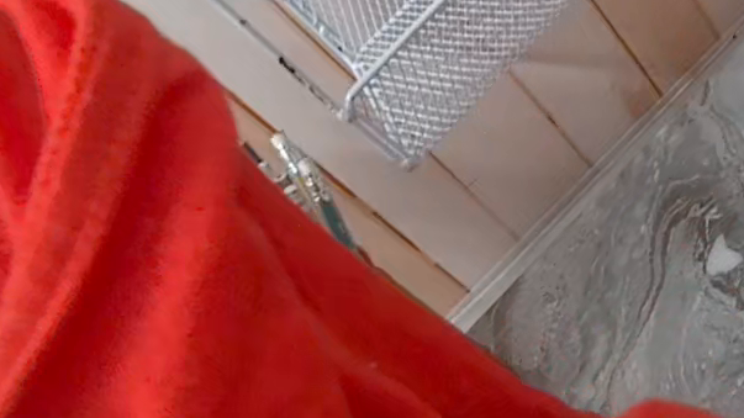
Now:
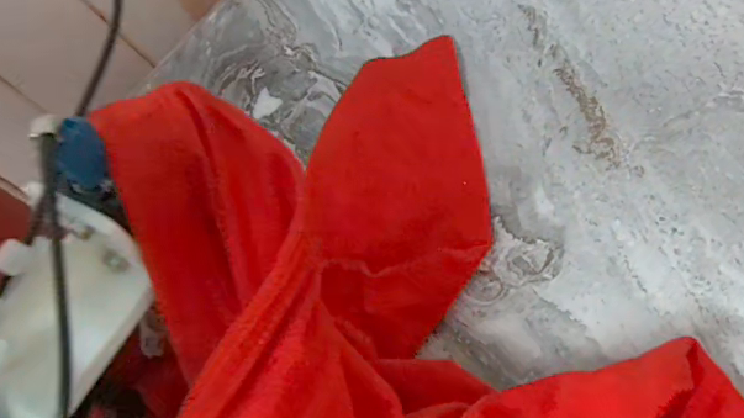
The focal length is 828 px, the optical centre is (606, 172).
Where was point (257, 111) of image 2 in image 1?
[716, 267]
